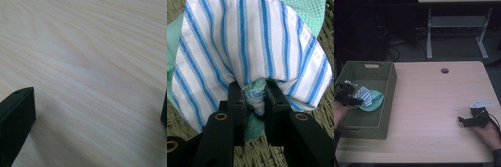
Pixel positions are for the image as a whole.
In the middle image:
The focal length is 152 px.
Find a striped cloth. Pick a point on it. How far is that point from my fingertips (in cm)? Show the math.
Where the fingertips would meet: pixel (251, 93), depth: about 11.4 cm
Striped cloth: pixel (248, 44), depth: about 8.5 cm
Ahead = object depth - fingertip depth = 8.5 - 11.4 = -2.9 cm
Right of the fingertips: about -0.4 cm
Down from the fingertips: about -2.9 cm
Straight-line distance = sqrt(ahead^2 + right^2 + down^2) = sqrt((-2.9)^2 + (-0.4)^2 + (-2.9)^2) = 4.1 cm
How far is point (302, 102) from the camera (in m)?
0.100
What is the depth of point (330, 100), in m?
0.168
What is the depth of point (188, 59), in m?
0.104
